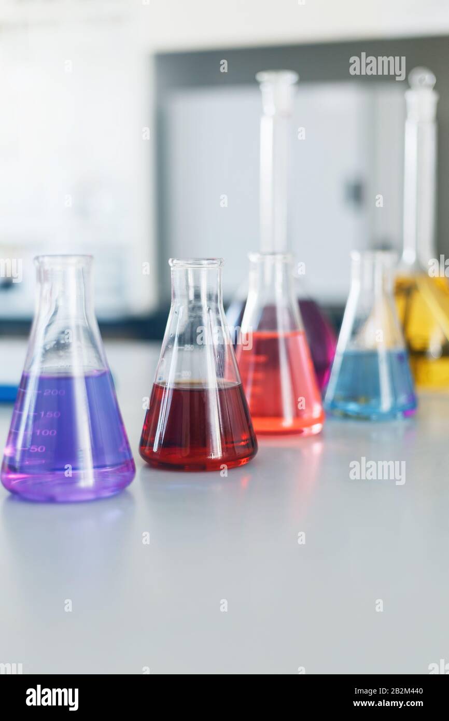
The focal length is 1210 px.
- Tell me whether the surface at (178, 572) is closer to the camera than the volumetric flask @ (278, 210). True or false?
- True
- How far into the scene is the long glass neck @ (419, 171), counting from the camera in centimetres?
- About 107.4 cm
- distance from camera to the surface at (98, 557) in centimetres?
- About 69.1 cm
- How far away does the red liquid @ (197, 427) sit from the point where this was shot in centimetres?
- About 79.7 cm
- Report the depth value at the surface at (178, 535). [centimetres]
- About 72.0 cm
